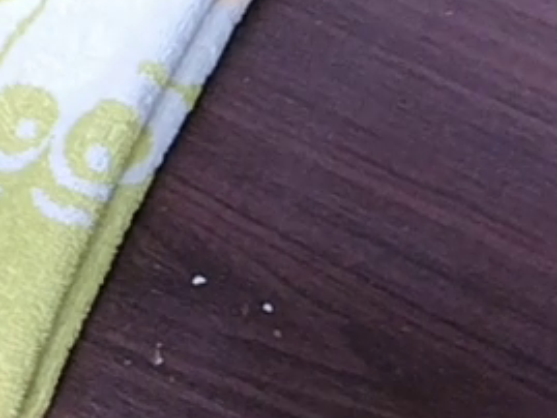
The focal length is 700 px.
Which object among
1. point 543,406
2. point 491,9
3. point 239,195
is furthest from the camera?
point 491,9

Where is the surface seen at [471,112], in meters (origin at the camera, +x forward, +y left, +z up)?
(0.222, -0.063, 0.032)

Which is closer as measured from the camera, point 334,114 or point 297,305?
point 297,305

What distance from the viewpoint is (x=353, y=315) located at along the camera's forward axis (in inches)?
7.89

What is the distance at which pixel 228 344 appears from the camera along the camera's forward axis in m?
0.20

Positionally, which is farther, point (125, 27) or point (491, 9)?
point (491, 9)

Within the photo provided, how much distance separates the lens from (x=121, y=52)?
0.693 feet

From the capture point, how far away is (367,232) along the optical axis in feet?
0.69

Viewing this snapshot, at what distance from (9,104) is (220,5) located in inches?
2.96

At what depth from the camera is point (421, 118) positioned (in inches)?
8.72

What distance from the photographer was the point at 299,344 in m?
0.20

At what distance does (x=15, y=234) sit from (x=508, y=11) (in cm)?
18.1

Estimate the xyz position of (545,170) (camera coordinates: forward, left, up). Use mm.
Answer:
(215, -86, 12)

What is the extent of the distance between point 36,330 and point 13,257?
0.02 metres

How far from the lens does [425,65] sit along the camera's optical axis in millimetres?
228

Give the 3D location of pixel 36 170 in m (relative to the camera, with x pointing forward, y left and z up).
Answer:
(0.201, 0.072, 0.011)

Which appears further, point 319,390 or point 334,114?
point 334,114

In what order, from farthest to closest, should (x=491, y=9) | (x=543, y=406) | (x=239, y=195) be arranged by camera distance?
1. (x=491, y=9)
2. (x=239, y=195)
3. (x=543, y=406)

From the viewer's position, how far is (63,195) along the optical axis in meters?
0.20

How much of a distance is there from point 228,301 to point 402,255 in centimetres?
5.3

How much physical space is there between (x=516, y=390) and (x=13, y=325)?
0.471ft

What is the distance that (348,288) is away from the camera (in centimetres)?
20.3

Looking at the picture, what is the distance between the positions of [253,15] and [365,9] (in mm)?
39
